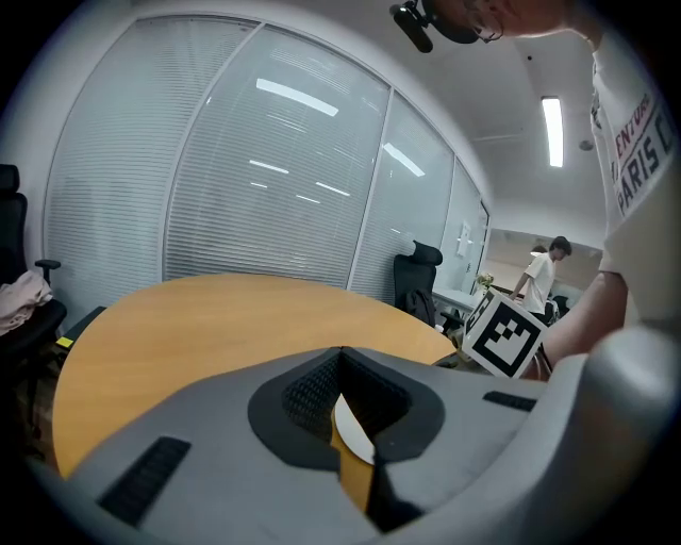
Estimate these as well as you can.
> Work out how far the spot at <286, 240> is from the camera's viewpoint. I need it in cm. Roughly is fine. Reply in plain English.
The camera is separated from the spot at <286, 240> by 82 centimeters.
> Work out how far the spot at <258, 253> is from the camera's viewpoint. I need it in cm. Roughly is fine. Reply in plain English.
The camera is separated from the spot at <258, 253> by 76 centimeters.
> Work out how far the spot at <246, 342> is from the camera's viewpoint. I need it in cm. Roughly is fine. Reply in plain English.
The camera is separated from the spot at <246, 342> by 27 centimeters.
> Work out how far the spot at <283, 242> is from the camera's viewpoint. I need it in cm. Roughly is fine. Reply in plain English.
The camera is separated from the spot at <283, 242> by 81 centimeters.
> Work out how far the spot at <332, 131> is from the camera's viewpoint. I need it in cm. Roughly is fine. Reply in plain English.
The camera is separated from the spot at <332, 131> by 76 centimeters.
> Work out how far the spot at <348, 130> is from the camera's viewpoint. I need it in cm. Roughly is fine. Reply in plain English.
The camera is separated from the spot at <348, 130> by 80 centimeters.
